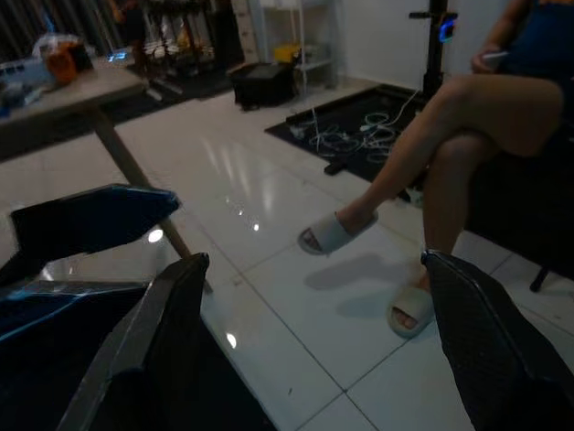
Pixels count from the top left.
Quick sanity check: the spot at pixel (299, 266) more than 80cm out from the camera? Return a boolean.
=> true
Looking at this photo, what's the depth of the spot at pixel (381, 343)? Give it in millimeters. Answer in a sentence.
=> Measured from the camera, the spot at pixel (381, 343) is 950mm away.
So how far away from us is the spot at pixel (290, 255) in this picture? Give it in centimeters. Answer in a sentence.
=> The range from the camera to the spot at pixel (290, 255) is 124.2cm.
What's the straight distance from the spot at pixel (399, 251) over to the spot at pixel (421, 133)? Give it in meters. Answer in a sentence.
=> Going straight from the spot at pixel (399, 251) to the spot at pixel (421, 133) covers 0.473m.
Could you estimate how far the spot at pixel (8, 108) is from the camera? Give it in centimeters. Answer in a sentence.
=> From the lens, the spot at pixel (8, 108) is about 88.0cm away.
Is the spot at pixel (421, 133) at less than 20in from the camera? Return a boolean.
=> false
